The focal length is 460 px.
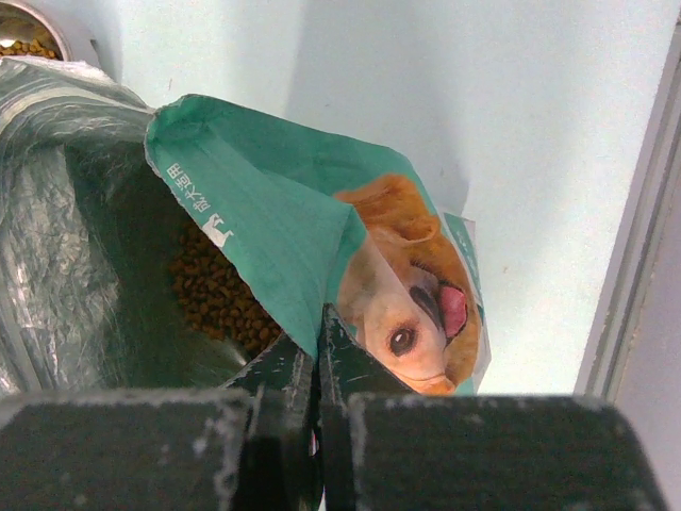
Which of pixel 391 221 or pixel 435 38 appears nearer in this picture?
pixel 391 221

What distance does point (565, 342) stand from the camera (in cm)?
48.4

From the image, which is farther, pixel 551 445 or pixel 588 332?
pixel 588 332

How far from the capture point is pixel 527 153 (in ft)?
1.554

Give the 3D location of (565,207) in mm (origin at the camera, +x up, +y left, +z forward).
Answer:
(50, -230, 480)

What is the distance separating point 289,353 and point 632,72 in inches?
21.14

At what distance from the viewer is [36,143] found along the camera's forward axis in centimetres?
13.5

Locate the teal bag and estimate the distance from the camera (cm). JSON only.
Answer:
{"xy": [267, 213], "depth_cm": 12.3}

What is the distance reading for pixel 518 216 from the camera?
0.475 meters

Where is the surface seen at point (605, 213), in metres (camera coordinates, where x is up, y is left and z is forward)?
(0.043, -0.274, 0.485)

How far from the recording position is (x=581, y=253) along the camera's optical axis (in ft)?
1.585

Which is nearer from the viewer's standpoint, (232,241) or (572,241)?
(232,241)

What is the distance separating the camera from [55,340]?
147 millimetres

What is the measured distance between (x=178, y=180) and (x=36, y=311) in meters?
0.076

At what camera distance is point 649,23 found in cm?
48.3

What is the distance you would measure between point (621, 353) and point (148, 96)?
568 mm

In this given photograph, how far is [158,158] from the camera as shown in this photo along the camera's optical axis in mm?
112

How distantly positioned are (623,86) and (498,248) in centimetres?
21.2
